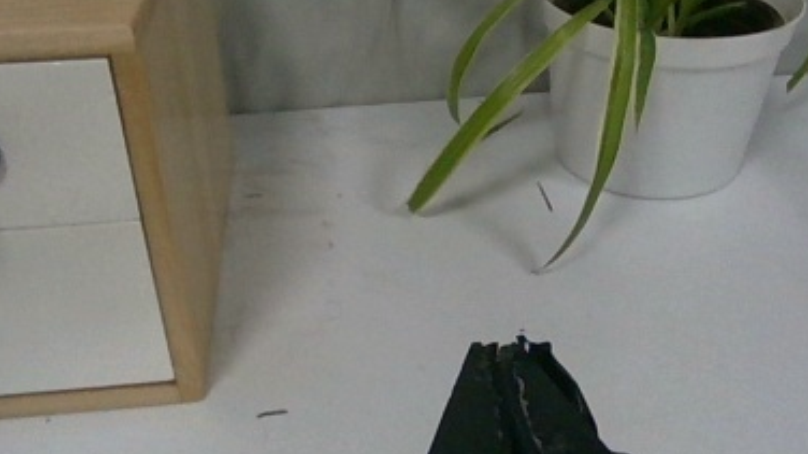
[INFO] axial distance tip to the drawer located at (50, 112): 24.0 cm
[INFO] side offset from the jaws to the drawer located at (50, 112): 15.0 cm left
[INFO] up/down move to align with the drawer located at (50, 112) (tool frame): 8.7 cm down
